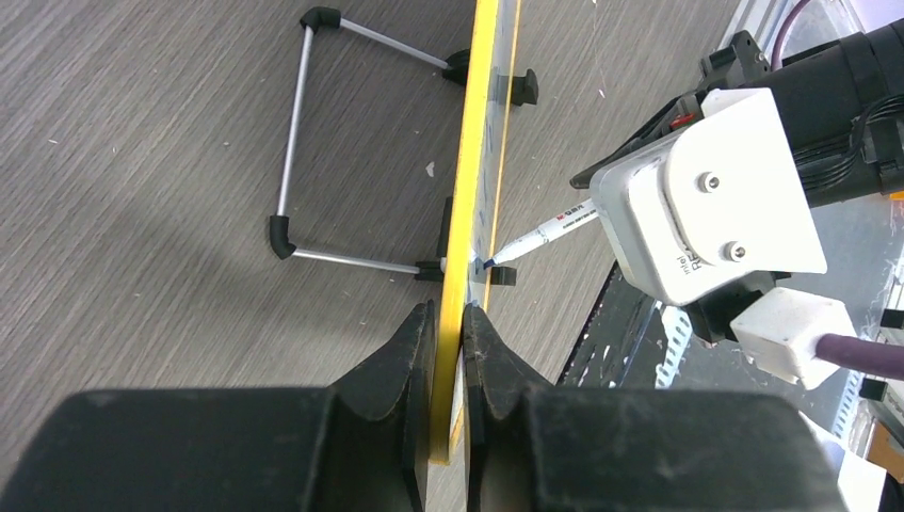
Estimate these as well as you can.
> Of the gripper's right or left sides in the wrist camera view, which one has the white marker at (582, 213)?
right
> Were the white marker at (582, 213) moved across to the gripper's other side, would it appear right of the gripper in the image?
no
